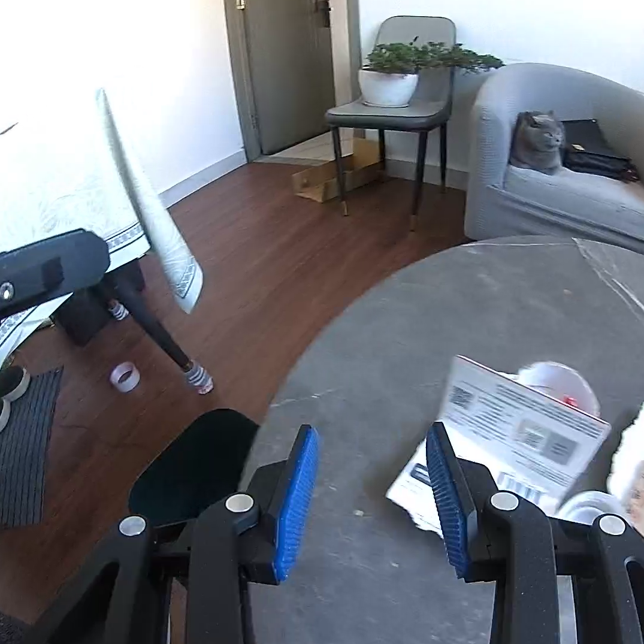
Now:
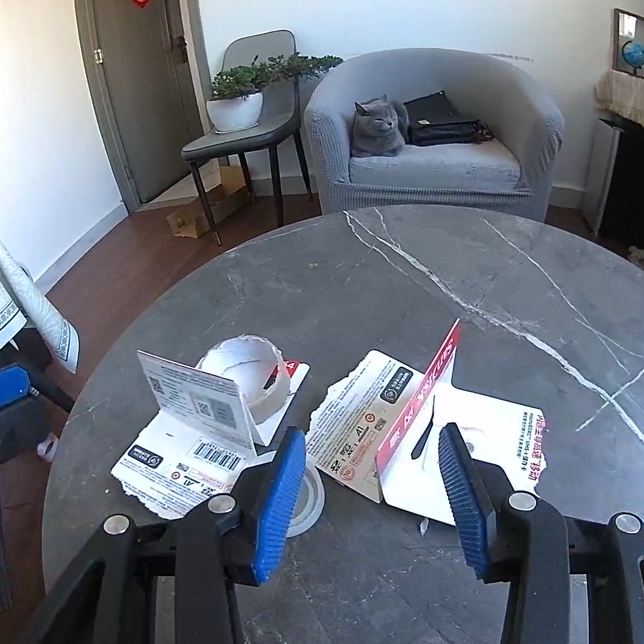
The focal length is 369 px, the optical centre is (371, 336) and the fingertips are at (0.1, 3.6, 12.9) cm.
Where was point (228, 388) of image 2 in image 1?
[592, 429]
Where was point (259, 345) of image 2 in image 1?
[565, 375]
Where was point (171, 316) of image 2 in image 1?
[414, 304]
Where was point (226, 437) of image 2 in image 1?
[537, 470]
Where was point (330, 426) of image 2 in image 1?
[628, 471]
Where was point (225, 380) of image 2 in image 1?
[591, 419]
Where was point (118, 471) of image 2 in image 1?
[400, 498]
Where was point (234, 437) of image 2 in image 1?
[551, 472]
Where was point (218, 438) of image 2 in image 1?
[523, 468]
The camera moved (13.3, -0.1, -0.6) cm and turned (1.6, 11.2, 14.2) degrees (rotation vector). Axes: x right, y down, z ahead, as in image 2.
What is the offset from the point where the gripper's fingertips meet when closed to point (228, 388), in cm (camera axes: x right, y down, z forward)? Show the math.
Match in image 1: (592, 429)
Lens distortion: too large to triangulate
Estimated depth ~ 14.8 cm
Right of the camera ~ -6.1 cm
Down from the camera ~ 2.2 cm
Offset = (right, down, depth) - fingertips = (-6.1, 2.2, 14.8) - (0.1, 3.6, 12.9) = (-6.2, -1.4, 1.9) cm
If I closed now, would that point be between the fingertips? no
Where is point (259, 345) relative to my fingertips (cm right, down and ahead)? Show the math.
Match in image 1: (565, 375)
Lens distortion: too large to triangulate
Estimated depth ~ 19.6 cm
Right of the camera ~ -6.1 cm
Down from the camera ~ 0.5 cm
Offset = (right, down, depth) - fingertips = (-6.1, 0.5, 19.6) - (0.1, 3.6, 12.9) = (-6.2, -3.1, 6.7) cm
If I closed now, would that point be between the fingertips? no
